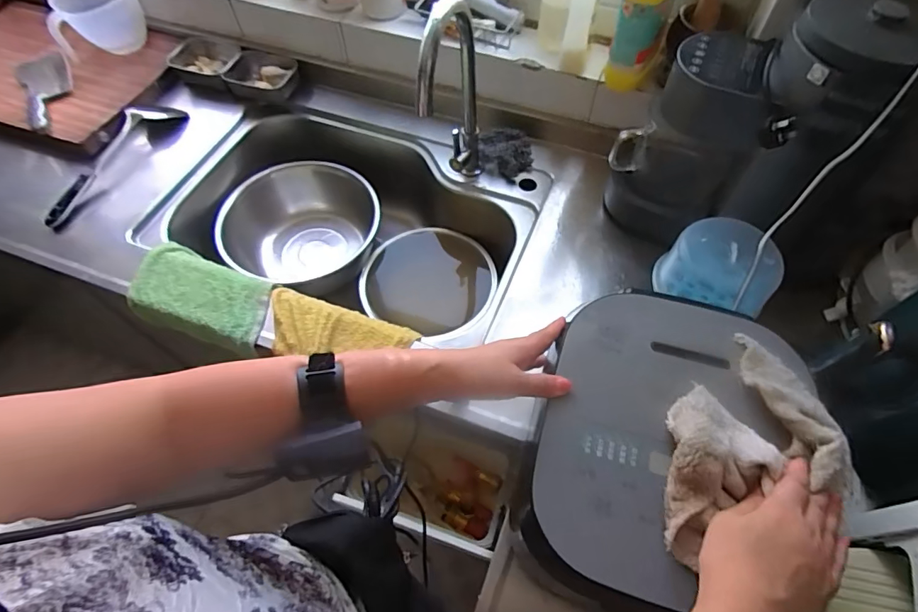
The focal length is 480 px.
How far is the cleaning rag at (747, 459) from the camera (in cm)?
40.7
